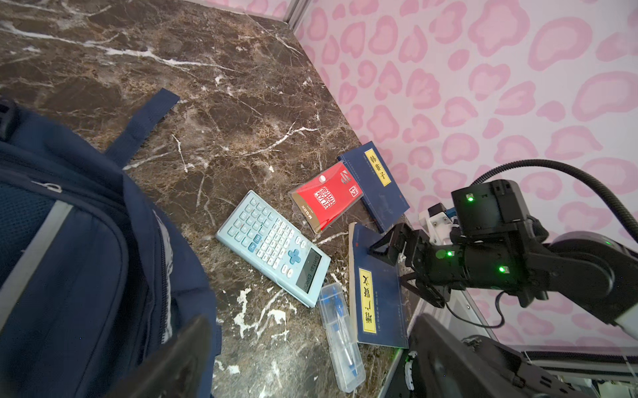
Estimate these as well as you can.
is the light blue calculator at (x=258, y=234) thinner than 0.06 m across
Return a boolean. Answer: False
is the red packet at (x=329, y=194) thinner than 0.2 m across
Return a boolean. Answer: True
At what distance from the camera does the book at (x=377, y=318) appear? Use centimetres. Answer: 37.3 cm
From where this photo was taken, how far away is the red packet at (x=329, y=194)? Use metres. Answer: 0.425 m
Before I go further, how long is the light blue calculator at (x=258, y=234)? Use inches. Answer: 6.4 in
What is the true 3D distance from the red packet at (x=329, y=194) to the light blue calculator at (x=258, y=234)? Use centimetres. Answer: 17.2 cm
